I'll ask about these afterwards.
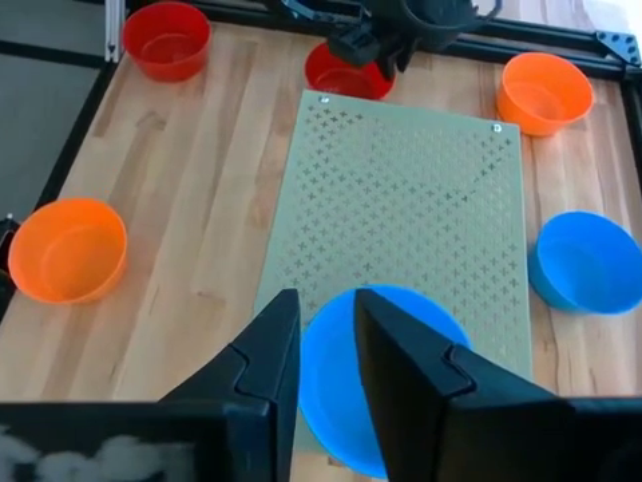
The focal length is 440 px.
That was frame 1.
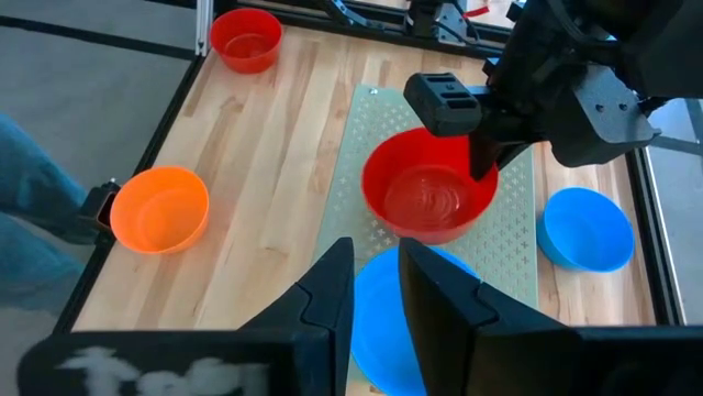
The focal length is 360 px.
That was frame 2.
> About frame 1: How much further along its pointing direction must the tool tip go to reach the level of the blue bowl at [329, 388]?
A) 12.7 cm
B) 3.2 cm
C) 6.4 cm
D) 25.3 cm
A
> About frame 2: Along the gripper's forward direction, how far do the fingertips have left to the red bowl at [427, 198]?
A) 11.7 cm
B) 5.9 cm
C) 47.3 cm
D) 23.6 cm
D
